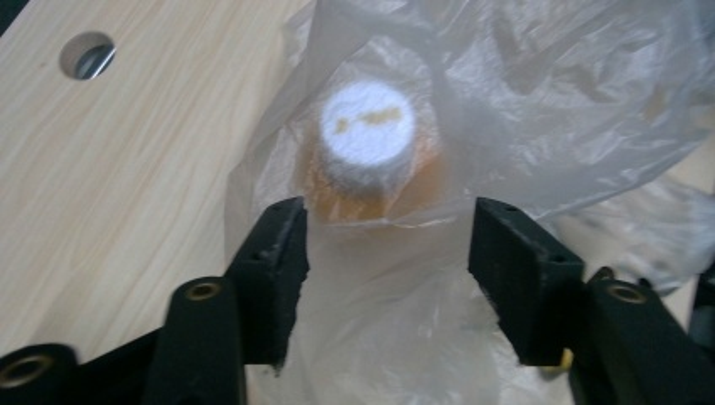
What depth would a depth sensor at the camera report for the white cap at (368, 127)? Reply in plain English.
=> 11.4 centimeters or so.
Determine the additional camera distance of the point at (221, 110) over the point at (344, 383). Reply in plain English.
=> It's 5.7 centimeters deeper.
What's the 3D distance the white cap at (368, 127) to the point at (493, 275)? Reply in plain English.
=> Around 5.6 centimeters, point to point.
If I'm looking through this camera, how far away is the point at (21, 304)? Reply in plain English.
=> Roughly 26.7 centimeters from the viewpoint.
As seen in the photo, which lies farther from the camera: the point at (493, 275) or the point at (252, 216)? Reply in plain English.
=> The more distant is the point at (252, 216).
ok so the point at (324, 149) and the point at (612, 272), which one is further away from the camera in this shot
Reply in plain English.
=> Farther: the point at (612, 272)
